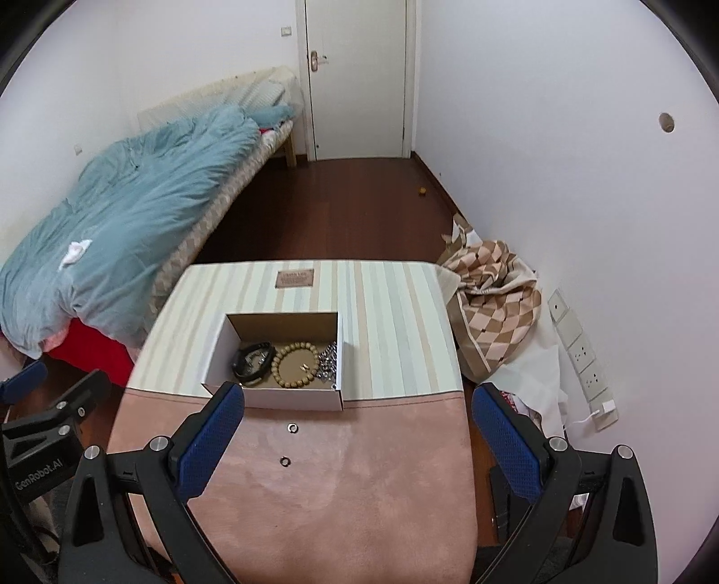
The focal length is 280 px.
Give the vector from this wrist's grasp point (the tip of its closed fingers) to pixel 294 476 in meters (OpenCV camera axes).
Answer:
(-0.080, 0.178, 0.165)

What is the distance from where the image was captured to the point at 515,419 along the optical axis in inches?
3.03

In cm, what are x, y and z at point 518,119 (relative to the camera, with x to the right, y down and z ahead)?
(58.2, -67.3, 71.0)

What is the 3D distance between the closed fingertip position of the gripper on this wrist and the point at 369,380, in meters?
0.27

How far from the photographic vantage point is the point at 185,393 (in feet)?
1.20

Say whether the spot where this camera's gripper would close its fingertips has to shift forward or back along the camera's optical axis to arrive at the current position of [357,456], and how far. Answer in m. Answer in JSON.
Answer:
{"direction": "forward", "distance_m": 0.185}

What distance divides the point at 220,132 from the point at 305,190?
30.97 inches

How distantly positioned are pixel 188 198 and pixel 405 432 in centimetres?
79.4

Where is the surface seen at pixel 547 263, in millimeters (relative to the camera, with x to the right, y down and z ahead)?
(609, -135, 735)

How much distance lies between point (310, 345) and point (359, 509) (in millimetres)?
248

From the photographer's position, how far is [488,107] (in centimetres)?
88.2

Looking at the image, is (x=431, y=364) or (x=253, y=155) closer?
(x=431, y=364)

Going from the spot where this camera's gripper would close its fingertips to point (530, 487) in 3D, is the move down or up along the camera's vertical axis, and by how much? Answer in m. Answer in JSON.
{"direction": "down", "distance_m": 0.017}

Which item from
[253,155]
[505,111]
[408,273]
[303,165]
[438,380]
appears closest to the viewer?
[438,380]

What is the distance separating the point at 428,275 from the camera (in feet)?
1.75

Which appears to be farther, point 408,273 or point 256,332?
point 408,273

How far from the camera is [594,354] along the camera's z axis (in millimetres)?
524

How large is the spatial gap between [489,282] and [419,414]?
0.59 m

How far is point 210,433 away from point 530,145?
1.06 m

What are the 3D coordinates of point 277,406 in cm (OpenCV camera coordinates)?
(-10.8, 13.6, 34.6)

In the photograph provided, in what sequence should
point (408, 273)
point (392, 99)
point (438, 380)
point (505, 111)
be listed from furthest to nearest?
point (392, 99)
point (505, 111)
point (408, 273)
point (438, 380)

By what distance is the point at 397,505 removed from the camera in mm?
269

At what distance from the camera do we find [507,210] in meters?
0.94

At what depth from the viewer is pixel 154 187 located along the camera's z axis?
646 mm

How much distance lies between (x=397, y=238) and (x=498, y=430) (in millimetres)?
1382

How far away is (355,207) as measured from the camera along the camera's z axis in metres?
1.62

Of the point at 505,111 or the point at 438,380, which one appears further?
the point at 505,111
